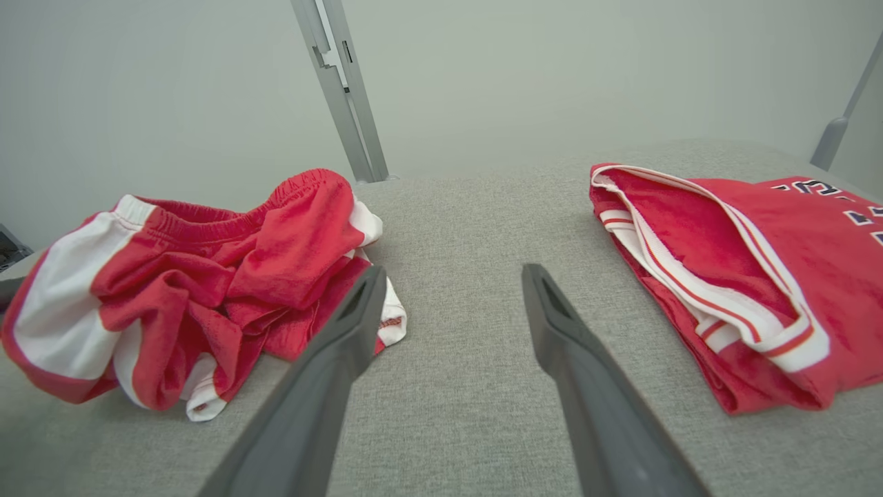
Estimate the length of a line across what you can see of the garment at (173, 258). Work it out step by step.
Real size: about 12.3 cm
Edges: (128, 195), (252, 368)
Apparent size = sqrt((252 - 128)^2 + (368 - 195)^2) = 213 px
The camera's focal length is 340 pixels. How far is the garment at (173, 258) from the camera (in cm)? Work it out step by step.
Depth = focal length * real size / apparent size = 340 * 12.3 / 213 = 19.6 cm
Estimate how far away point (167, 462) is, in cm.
18.4
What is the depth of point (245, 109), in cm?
67.3
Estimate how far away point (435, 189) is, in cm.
38.5
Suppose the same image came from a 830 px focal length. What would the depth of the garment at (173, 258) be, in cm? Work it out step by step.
Depth = focal length * real size / apparent size = 830 * 12.3 / 213 = 47.9 cm
